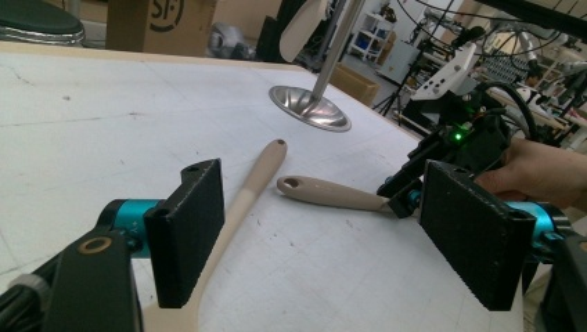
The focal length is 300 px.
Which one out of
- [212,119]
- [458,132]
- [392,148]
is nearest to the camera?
[458,132]

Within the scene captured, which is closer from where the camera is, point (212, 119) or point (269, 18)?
point (212, 119)

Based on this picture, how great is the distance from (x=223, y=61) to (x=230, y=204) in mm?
369

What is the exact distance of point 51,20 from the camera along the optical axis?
91.5 cm

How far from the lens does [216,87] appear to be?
0.42 metres

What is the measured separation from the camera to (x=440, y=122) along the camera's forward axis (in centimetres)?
30.4

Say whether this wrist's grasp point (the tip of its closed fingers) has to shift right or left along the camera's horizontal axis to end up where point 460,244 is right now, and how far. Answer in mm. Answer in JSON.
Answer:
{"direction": "right", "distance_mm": 37}

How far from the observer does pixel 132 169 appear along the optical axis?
0.760ft

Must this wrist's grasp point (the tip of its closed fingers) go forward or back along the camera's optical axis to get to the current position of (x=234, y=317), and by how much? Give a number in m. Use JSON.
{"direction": "forward", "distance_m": 0.055}

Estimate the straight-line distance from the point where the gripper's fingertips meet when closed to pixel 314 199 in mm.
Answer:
170

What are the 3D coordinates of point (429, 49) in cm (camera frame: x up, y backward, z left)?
(145.5, -372.3, -169.5)

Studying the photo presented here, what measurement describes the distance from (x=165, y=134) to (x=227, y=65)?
277mm

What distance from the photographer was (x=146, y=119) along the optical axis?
0.29 m

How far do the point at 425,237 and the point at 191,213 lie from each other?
0.973ft

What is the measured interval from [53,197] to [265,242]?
139mm

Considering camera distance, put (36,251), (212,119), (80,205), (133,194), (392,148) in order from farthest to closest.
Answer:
(392,148) → (212,119) → (133,194) → (80,205) → (36,251)

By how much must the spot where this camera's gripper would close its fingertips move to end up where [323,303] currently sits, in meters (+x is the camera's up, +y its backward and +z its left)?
(-0.084, -0.085, -0.010)

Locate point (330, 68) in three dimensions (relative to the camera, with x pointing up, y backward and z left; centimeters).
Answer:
(15.9, -49.1, -6.0)

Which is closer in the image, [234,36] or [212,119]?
[212,119]

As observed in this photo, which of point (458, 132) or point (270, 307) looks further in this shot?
point (458, 132)

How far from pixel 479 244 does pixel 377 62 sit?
4.93 metres

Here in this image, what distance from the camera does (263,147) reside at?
33.8 centimetres

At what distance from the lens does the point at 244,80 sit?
49.1 centimetres

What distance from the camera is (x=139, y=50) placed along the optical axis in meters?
1.59

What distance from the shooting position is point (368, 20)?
4.41m

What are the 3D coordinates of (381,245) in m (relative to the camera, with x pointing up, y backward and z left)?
(-0.073, -0.275, -0.080)

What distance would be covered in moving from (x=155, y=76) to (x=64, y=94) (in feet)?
0.39
